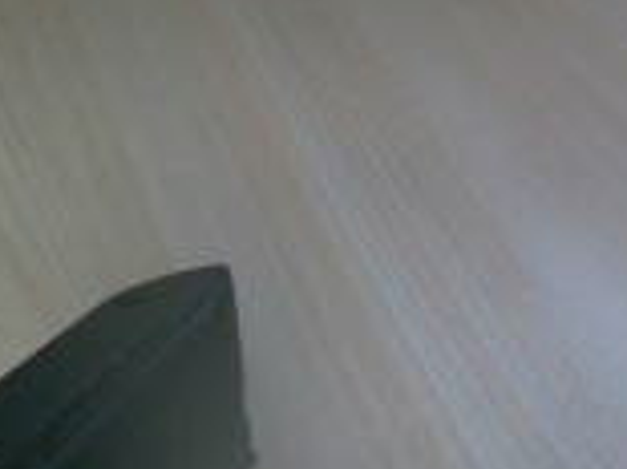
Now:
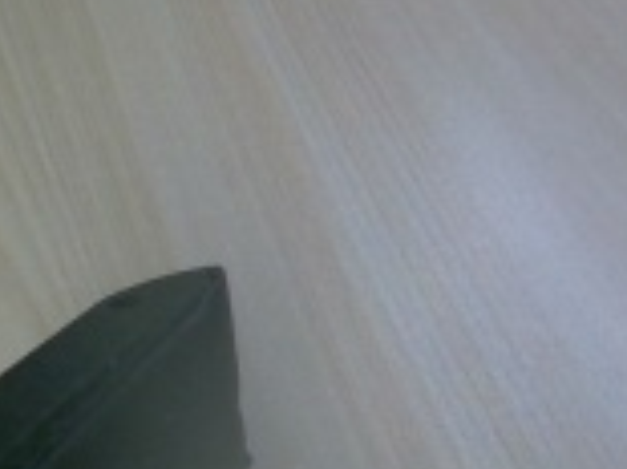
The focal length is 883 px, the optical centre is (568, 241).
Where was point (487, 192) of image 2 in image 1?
[449, 138]
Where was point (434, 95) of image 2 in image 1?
[397, 51]
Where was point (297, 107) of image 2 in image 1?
[265, 67]
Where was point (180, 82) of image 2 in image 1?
[152, 50]
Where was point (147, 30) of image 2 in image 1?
[119, 3]
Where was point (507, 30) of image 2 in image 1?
out of view
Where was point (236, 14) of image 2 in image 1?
out of view
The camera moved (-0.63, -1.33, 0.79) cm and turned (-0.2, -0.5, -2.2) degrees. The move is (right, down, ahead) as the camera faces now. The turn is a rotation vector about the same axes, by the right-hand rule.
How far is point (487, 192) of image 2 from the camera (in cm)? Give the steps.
Same point in image 1: (449, 138)
Lens distortion: small
With the camera's turn undone = (449, 138) rotated by (0.2, 0.5, 2.2) degrees = (461, 131)
Parallax in y = 131 - 192 = -61 px
Pixels from centre = 131 - 241 = -110 px
Depth = (focal length · move down - pixels from centre · move ahead) / parallax = (883 · (-1.33) - (-110) · 0.79) / (-61) = (-1174.39 - (-86.9)) / (-61) = -1087.49 / (-61) = 17.8 cm
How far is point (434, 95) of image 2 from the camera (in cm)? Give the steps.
Same point in image 1: (397, 51)
Lens distortion: small
With the camera's turn undone = (397, 51) rotated by (0.2, 0.5, 2.2) degrees = (412, 42)
Parallax in y = 42 - 95 = -53 px
Pixels from centre = 42 - 241 = -199 px
Depth = (focal length · move down - pixels from centre · move ahead) / parallax = (883 · (-1.33) - (-199) · 0.79) / (-53) = (-1174.39 - (-157.21)) / (-53) = -1017.18 / (-53) = 19.2 cm
